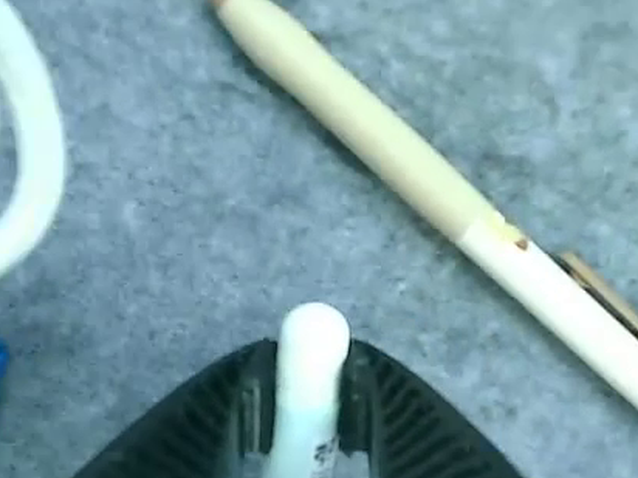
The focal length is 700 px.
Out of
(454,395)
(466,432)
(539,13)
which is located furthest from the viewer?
(454,395)

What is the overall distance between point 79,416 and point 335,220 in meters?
0.075

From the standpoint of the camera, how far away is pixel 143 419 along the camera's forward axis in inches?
4.10

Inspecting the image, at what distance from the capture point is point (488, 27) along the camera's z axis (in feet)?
0.436

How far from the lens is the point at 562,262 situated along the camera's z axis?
5.54 inches

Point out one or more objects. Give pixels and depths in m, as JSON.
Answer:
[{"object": "white pen", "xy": [302, 432], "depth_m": 0.124}]

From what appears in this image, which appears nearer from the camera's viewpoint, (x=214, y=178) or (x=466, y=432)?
(x=466, y=432)

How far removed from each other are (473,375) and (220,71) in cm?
8.4

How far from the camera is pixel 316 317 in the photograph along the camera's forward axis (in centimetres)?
12.5

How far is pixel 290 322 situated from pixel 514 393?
5.9 centimetres

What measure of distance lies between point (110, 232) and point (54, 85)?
1.25 inches

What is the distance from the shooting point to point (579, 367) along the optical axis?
0.151 metres

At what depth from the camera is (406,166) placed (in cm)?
13.3

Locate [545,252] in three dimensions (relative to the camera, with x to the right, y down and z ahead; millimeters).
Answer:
(47, 3, 144)

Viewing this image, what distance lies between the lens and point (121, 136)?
0.474 ft

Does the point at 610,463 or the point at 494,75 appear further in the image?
the point at 610,463

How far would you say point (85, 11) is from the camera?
13.8 centimetres

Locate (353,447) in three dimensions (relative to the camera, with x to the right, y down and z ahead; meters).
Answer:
(0.006, 0.036, 0.119)
